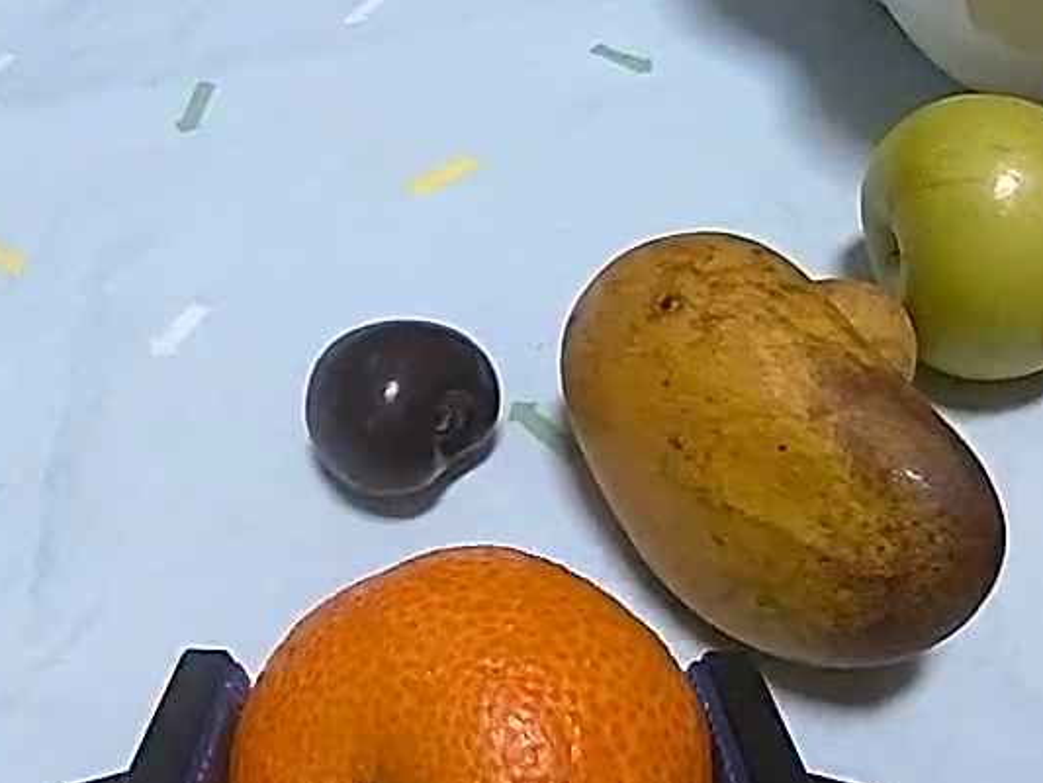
(1) Which way should the gripper drift, left or right, to bump into the pale blue cloth at (179, 89)?
Solution: left
(2) Which way should the gripper drift, left or right, to steer clear of the pale blue cloth at (179, 89)?
Solution: right
